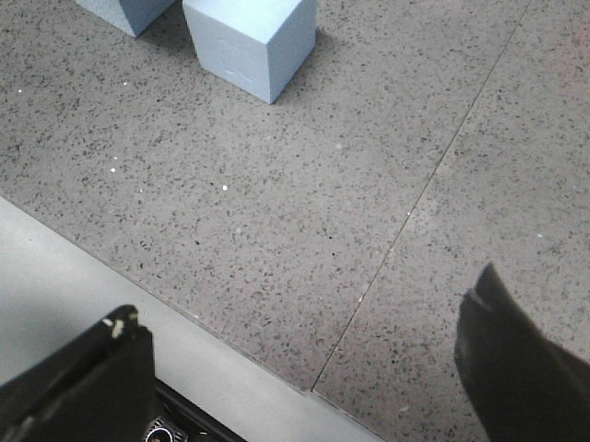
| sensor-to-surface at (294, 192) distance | 28.8 cm |
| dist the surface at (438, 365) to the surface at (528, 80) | 20.7 cm |
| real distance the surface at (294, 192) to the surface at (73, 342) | 20.4 cm |
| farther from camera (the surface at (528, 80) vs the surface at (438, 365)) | the surface at (528, 80) |
